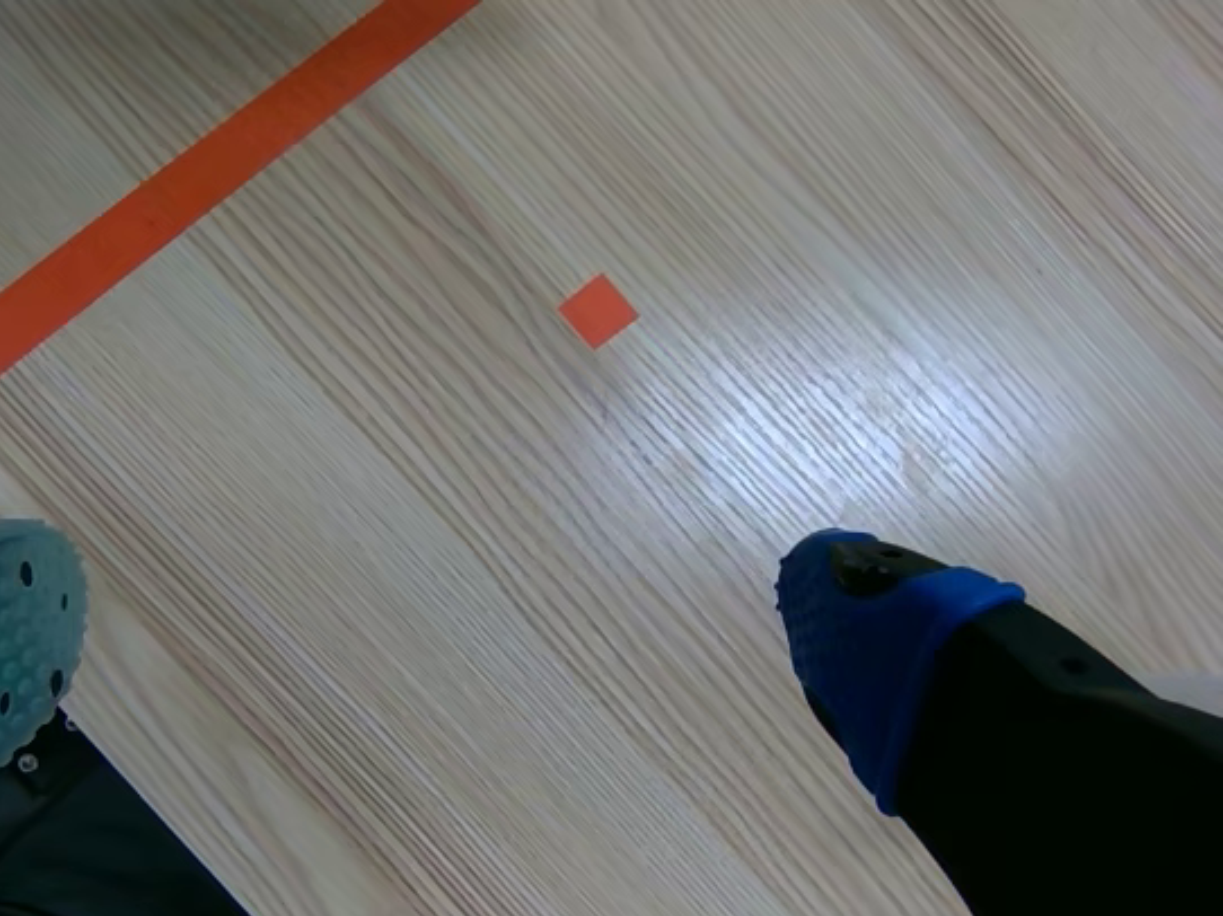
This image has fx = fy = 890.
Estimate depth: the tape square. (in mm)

296 mm

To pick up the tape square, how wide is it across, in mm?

21 mm

